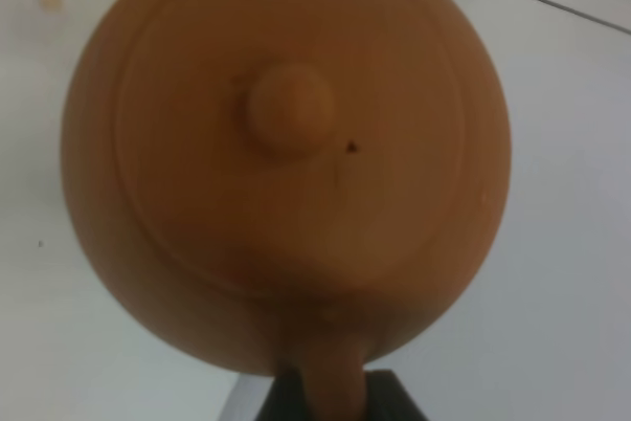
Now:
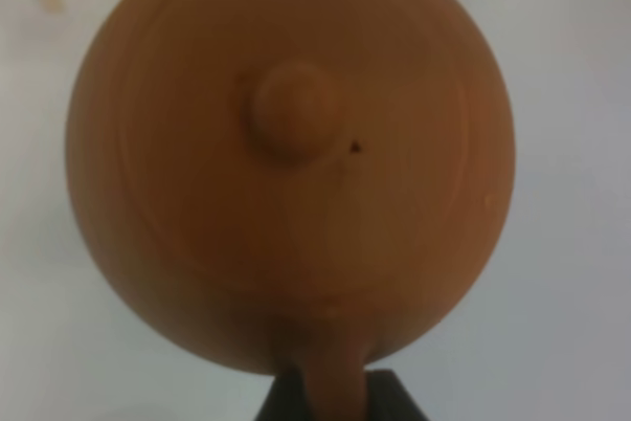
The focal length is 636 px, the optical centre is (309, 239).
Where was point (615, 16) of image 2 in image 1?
[549, 115]
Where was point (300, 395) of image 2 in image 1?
on the gripper
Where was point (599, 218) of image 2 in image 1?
[498, 295]
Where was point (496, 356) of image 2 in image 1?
hidden
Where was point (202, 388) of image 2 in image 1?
[97, 419]
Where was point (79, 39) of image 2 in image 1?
[75, 43]
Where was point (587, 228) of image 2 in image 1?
[487, 303]
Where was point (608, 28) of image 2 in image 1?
[541, 125]
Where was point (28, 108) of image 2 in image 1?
[2, 109]
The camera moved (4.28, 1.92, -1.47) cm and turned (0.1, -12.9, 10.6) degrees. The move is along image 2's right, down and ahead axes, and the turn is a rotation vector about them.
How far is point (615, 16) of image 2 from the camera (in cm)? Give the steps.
Same point in image 1: (549, 115)
Lens distortion: small
Corrected for the turn = (549, 115) rotated by (-0.1, 12.9, -10.6) degrees = (698, 40)
Disparity in x = 698 − 615 = 83 px
Pixels from centre = 698 − 309 = 389 px
Depth = (focal length × move right − pixels from centre × move ahead) ÷ disparity = (636 × 4.28 − 389 × (-1.47)) ÷ 83 = (2722.08 − (-571.83)) ÷ 83 = 3293.91 ÷ 83 = 39.7 cm
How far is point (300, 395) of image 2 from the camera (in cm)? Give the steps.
Same point in image 1: it moves with the camera, so can't triangulate
Estimated depth ≈ 10.5 cm
